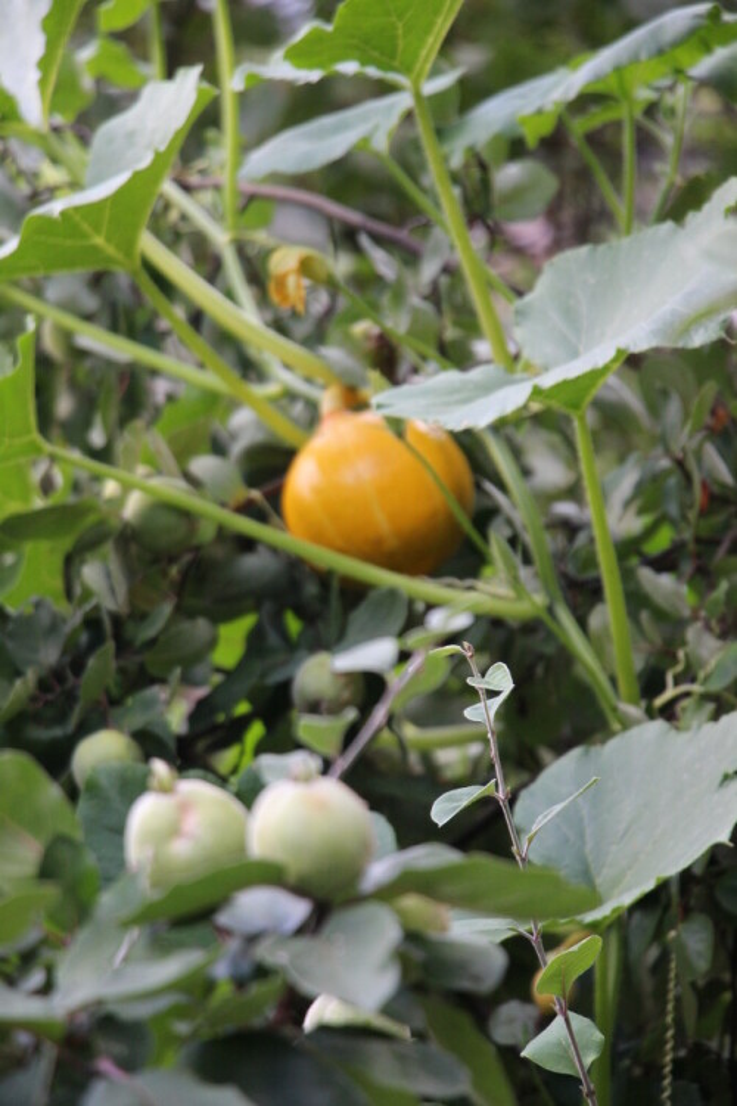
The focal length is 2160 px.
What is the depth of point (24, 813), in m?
1.02
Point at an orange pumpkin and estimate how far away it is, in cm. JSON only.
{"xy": [378, 491], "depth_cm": 165.0}
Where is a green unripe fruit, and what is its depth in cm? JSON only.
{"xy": [313, 833], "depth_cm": 96.9}
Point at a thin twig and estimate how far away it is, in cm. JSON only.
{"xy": [313, 205], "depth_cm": 197.6}
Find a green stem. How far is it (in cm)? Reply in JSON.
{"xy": [304, 549], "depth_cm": 161.3}
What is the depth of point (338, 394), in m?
1.74
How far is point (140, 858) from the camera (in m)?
0.99
